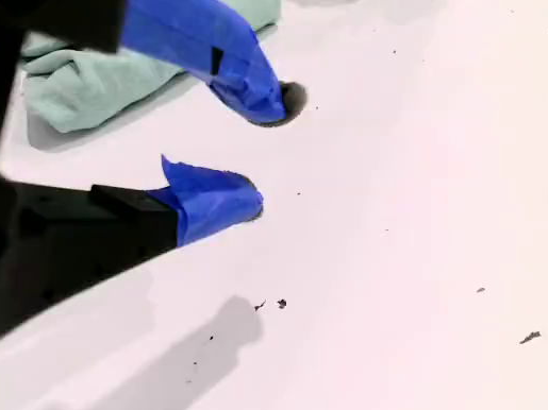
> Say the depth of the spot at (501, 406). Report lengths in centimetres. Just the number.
14.0
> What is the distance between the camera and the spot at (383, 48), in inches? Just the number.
12.5
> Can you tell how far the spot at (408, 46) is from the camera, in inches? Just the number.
12.5
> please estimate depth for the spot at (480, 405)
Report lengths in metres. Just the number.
0.141
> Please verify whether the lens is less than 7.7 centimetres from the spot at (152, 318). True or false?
False.
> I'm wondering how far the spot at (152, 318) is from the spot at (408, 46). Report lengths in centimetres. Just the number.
25.9
